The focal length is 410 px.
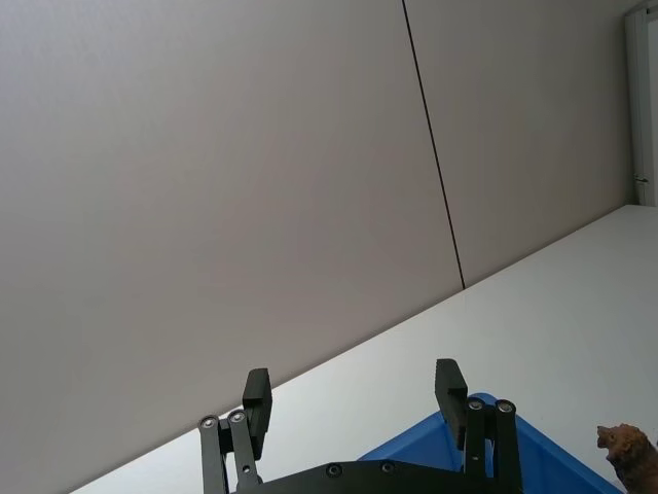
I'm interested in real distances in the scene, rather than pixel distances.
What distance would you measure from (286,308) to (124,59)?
364mm

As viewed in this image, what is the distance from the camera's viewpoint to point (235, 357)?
556 mm

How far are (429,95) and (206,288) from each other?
1.395 feet

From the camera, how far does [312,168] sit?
55.4cm

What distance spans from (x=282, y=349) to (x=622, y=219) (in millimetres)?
682

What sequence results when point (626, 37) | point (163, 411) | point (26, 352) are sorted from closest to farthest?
point (26, 352) < point (163, 411) < point (626, 37)

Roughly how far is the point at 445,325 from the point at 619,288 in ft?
0.81

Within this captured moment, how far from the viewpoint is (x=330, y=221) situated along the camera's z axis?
22.75 inches

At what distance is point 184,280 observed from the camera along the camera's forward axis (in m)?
0.51

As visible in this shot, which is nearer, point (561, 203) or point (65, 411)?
point (65, 411)

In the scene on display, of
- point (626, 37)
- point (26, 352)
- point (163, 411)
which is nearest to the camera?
point (26, 352)

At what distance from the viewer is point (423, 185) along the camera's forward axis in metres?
0.63

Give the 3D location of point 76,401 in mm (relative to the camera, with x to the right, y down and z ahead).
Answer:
(-307, 194, 485)

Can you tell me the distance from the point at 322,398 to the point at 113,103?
0.43 metres

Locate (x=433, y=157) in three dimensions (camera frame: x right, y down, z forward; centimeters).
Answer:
(15.9, -12.9, 62.8)

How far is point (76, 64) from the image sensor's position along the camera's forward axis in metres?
0.43

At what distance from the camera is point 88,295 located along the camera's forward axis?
47.2 centimetres

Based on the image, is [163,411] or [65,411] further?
[163,411]

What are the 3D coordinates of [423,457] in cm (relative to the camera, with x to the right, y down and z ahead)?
(7.9, 18.4, 34.3)

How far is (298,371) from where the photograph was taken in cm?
59.7

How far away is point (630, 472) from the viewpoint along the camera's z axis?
0.933 feet

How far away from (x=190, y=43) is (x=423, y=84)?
12.88 inches

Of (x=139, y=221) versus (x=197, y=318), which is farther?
(x=197, y=318)
